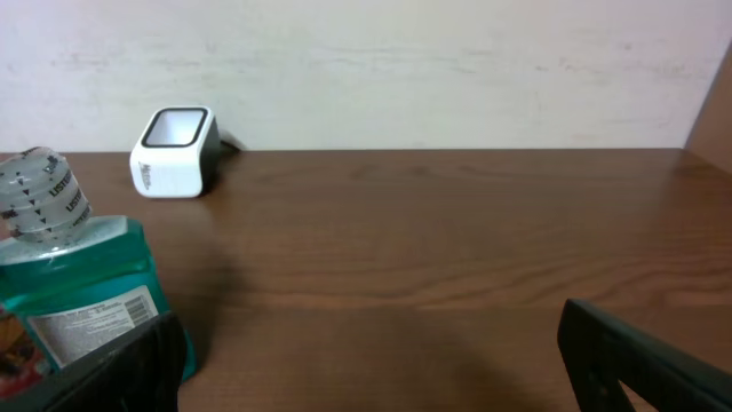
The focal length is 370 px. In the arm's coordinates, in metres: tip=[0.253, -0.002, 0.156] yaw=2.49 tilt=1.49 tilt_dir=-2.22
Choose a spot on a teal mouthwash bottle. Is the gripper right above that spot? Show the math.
Teal mouthwash bottle: at (80, 287)
Where the gripper would land: below the image
Offset right in the image ≈ -0.144 m
Offset up in the image ≈ 0.075 m
Image right, in the arm's axes = (cos(yaw), sin(yaw)) = (cos(2.49), sin(2.49)) = (-0.795, 0.606)
Image up, in the arm's axes = (-sin(yaw), cos(yaw)) = (-0.606, -0.795)
Move = offset right × image right + offset up × image up = -0.144 × (-0.795, 0.606) + 0.075 × (-0.606, -0.795) = (0.069, -0.147) m
Target = tip + move = (0.253, -0.002) + (0.069, -0.147) = (0.322, -0.149) m
Distance to move = √(0.069² + (-0.147)²) = 0.162 m
Lined up (within 0.02 m)? 0.162 ≥ 0.02, so no
